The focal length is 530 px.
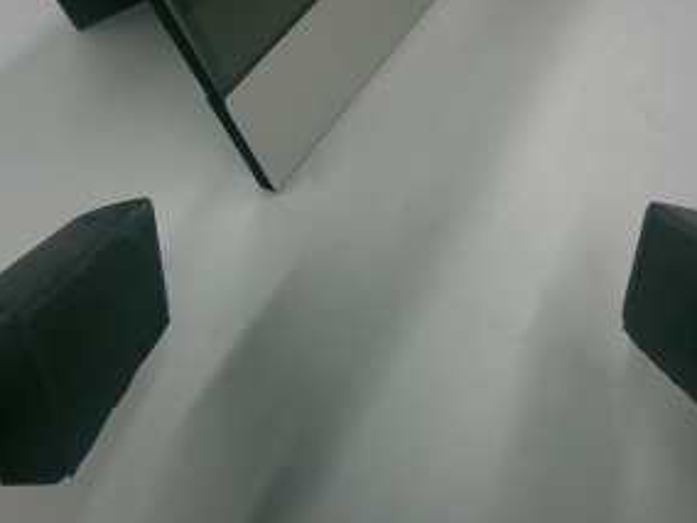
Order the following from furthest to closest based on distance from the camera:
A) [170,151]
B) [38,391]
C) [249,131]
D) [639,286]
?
1. [170,151]
2. [249,131]
3. [639,286]
4. [38,391]

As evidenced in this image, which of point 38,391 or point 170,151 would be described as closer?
point 38,391

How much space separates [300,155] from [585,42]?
85mm

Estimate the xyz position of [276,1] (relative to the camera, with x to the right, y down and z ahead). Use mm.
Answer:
(-15, -53, 108)

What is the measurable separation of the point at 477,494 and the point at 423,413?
1.7cm

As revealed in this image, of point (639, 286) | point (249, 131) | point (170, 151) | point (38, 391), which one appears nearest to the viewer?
point (38, 391)

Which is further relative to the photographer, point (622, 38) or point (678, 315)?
point (622, 38)

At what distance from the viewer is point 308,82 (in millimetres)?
125

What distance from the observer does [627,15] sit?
0.481 ft

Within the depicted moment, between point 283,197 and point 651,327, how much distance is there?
83 millimetres

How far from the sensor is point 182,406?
0.108 meters

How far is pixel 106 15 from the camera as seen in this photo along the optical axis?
0.164m

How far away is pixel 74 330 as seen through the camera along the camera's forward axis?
2.74 inches

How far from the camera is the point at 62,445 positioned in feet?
0.220

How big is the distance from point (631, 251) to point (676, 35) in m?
0.071

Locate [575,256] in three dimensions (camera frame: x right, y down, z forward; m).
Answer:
(0.050, -0.001, 0.116)

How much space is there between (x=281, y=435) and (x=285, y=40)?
0.082m

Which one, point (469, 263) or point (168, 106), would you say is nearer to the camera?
point (469, 263)

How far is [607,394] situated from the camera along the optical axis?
0.335ft

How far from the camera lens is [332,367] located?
10.9 cm

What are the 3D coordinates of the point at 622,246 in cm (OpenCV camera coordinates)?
(6.0, -0.3, 11.6)

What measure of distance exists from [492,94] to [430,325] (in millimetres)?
66

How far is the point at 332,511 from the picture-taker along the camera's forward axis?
0.097 meters
